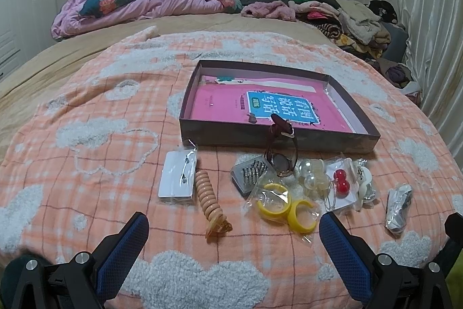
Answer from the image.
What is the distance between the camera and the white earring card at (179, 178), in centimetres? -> It's 22.8 centimetres away.
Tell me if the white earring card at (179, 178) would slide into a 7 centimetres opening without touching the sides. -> Yes
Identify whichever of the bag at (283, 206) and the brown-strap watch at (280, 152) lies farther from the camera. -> That's the brown-strap watch.
